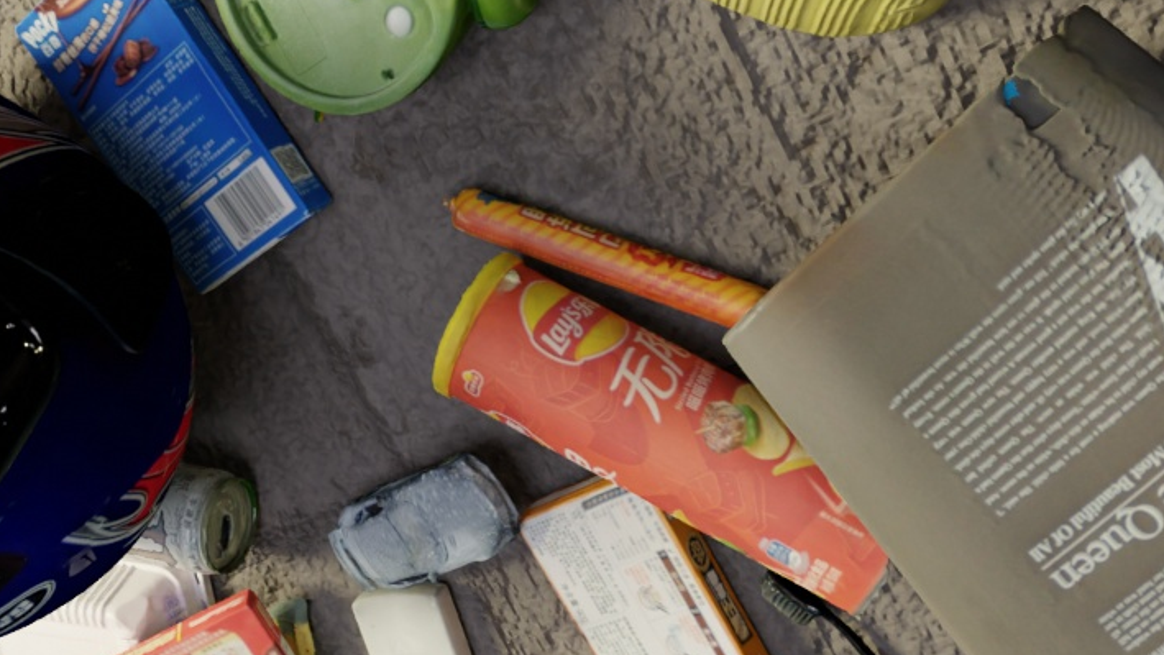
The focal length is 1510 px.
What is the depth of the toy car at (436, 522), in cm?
76.4
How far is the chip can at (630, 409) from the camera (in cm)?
66.8
